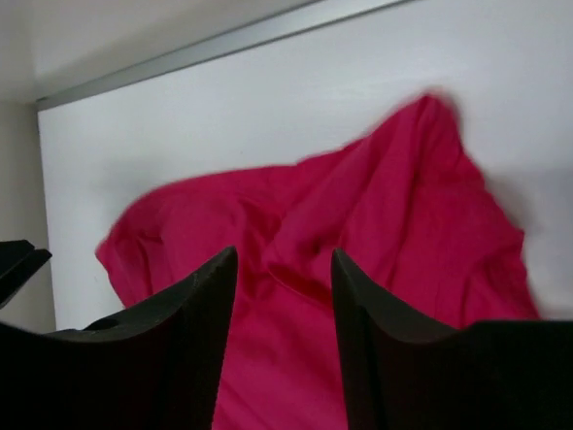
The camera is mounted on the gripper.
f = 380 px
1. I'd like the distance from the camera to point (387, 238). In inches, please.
12.4
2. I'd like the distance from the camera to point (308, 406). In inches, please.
15.1
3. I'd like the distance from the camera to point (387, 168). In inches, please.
12.1
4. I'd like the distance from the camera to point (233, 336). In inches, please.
17.3
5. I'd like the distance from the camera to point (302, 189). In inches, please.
14.3
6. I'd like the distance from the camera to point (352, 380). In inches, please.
3.9
